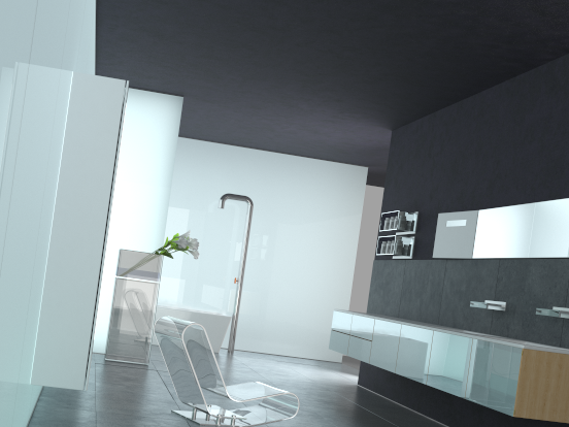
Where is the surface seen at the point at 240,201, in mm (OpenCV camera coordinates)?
(-820, -216, 17088)

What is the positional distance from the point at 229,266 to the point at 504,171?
814cm

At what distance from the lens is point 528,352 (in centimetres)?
707

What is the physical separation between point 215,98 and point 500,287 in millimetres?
5407

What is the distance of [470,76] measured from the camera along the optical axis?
10.0m

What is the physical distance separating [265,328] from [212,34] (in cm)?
843

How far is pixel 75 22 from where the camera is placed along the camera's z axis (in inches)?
235

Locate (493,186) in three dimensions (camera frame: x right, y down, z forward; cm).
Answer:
(222, -28, 991)

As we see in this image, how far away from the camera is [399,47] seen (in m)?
9.28

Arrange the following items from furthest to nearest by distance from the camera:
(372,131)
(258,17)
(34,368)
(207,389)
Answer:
(372,131)
(258,17)
(207,389)
(34,368)

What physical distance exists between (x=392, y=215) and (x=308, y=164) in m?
4.94

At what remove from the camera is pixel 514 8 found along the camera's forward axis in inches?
304

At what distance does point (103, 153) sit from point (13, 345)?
7.90ft

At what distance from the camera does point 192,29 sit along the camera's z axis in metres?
9.56

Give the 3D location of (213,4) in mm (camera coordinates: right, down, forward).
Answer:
(-660, -1931, 8629)

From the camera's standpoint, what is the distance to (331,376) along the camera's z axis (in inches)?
556

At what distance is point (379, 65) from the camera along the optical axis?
33.0 feet

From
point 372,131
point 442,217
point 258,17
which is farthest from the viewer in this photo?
point 372,131

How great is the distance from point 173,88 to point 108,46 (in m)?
1.97

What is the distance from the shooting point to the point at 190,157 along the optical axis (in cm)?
1694

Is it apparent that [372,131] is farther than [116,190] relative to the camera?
Yes

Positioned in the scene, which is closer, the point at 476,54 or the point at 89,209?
the point at 89,209
